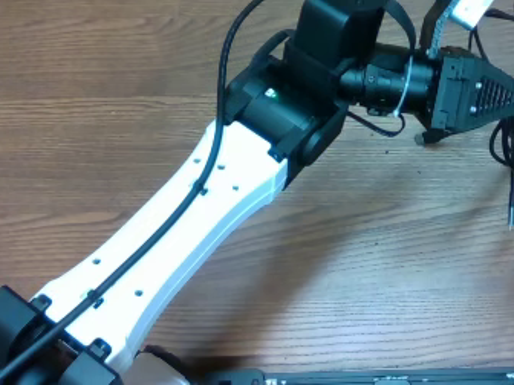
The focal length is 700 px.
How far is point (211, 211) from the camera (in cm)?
46.3
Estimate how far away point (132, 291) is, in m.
0.42
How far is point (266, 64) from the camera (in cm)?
55.3
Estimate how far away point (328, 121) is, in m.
0.53
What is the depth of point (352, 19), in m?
0.50
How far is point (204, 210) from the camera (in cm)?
46.2
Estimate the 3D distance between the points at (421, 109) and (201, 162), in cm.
19.3
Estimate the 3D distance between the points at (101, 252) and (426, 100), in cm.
27.5
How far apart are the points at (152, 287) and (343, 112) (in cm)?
19.3
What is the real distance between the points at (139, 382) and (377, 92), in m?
0.30
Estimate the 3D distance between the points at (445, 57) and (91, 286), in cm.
30.0
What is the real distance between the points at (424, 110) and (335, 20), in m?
0.13
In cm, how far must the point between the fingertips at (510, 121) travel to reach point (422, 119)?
13.5
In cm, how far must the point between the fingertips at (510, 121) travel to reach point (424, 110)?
13.6
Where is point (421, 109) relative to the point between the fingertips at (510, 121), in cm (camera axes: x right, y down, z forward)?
-9.6, -1.2, -10.0
